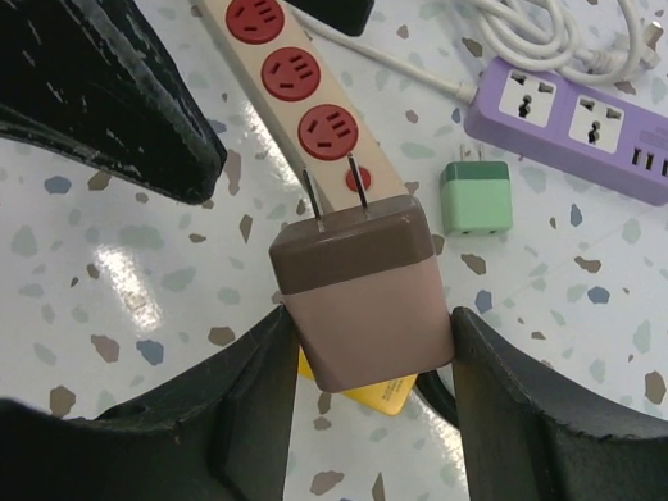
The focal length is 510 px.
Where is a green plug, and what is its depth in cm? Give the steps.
Pixel: (476, 196)
Endpoints: (476, 162), (476, 233)
Size in the image = 233 - 162 = 71 px
Physical size ≈ 4.6 cm
Depth = focal length * physical size / size in the image = 510 * 4.6 / 71 = 33.0 cm
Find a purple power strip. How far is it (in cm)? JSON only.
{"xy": [589, 128], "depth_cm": 33.0}
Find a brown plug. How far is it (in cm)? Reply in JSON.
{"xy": [360, 286], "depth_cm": 12.5}
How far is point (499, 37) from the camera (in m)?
0.324
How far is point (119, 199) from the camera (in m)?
0.316
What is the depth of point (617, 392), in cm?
33.1
